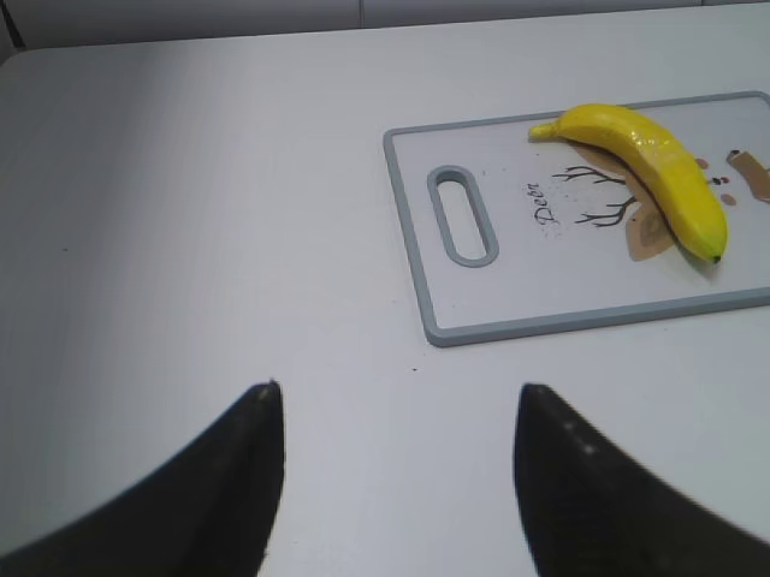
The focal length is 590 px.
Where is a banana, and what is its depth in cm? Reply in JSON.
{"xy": [656, 156], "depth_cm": 45.8}
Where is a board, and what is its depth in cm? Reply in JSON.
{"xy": [579, 253], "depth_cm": 43.6}
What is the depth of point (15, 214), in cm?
47.7
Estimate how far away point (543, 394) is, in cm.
11.3
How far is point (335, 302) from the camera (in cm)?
41.8
